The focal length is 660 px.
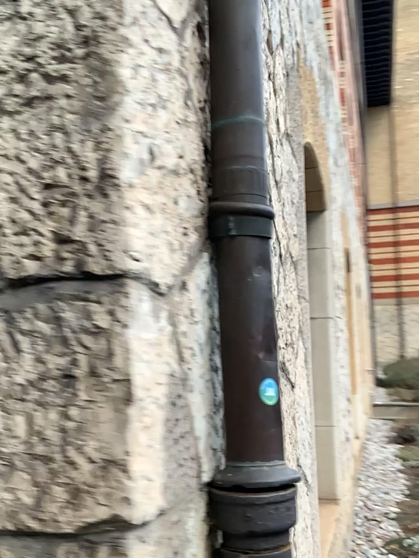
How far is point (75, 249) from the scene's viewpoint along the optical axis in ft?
2.77

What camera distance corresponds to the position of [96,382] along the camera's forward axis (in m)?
0.83

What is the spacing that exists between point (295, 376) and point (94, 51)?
70.6 inches

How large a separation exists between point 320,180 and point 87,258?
3054 millimetres

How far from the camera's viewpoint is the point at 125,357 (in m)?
0.83

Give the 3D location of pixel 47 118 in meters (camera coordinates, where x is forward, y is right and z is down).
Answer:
(0.88, -0.22, -0.21)

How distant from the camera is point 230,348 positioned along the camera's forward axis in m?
1.13

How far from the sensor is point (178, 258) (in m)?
1.02

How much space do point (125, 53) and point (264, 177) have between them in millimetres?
378

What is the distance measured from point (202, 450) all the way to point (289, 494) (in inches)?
6.1

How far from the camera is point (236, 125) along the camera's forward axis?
1.16 metres

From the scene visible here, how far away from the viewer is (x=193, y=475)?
103 centimetres

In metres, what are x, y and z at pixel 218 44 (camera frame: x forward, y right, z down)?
(1.21, 0.02, -0.42)

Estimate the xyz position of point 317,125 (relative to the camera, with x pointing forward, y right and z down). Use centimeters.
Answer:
(374, 60, -86)

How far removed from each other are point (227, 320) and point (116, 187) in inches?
14.5

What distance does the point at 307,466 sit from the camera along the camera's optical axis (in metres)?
2.57

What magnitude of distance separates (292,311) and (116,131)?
1.79 meters

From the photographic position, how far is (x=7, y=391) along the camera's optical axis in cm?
85
